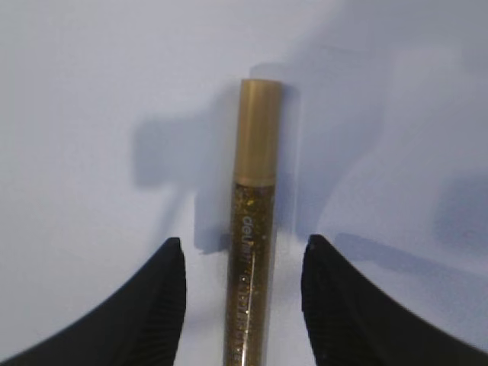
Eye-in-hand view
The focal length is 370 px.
Depth-wise, along the approach, the gold glitter glue tube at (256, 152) lies in front of the fingers by 0.7 centimeters.
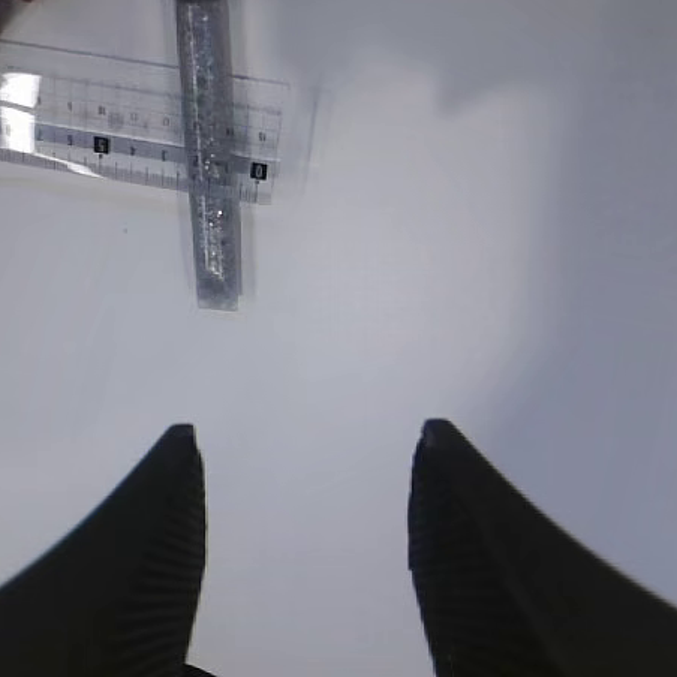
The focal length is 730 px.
Depth-wise, along the approach, the ruler lies in front of the fingers by 13.6 centimeters.
